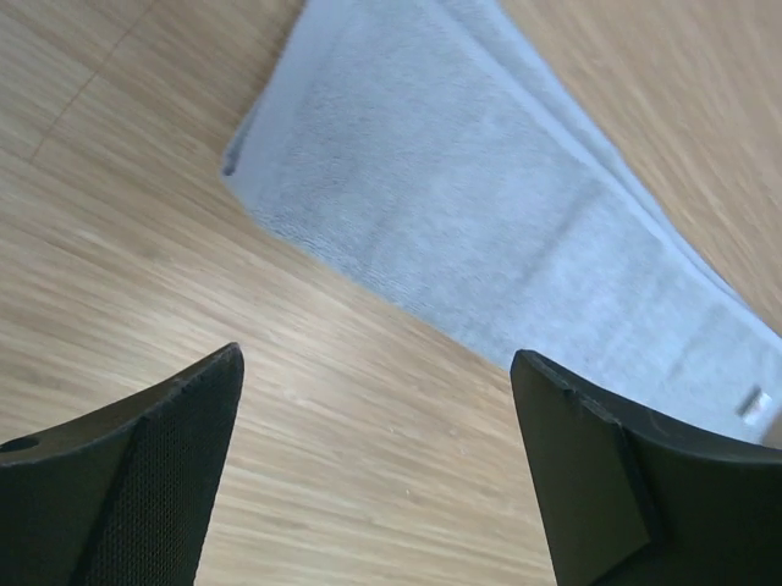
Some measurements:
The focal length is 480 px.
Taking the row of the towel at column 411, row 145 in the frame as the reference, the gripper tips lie below it.
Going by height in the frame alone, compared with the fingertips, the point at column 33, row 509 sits lower.
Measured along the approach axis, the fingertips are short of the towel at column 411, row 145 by 10.8 centimetres.
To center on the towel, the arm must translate right.
